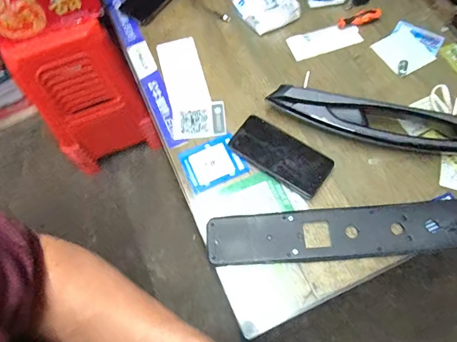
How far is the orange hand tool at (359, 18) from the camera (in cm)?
70.9
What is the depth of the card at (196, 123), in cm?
63.8
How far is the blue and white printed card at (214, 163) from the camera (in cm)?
60.3
